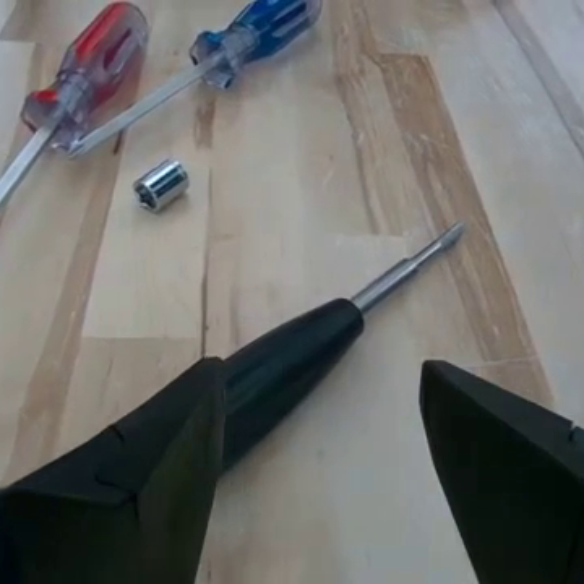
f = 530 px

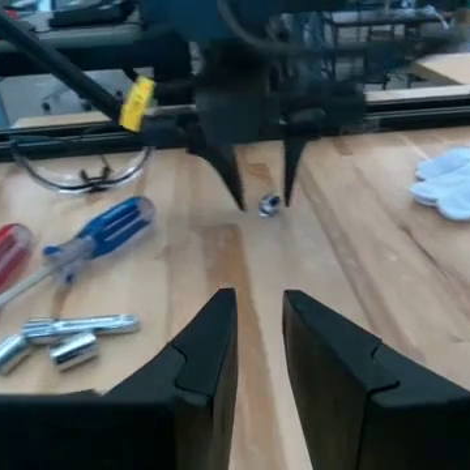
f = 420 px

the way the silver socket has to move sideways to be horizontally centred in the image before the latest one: right.
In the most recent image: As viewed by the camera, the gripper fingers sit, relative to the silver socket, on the right.
